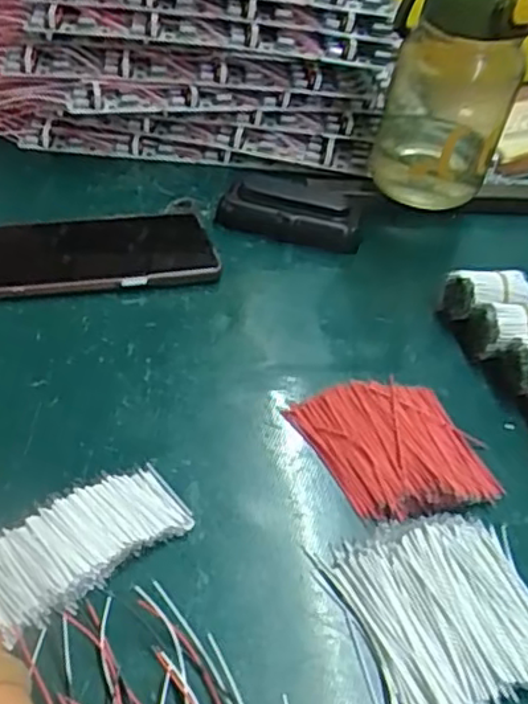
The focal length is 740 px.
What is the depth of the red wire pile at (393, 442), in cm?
41.3
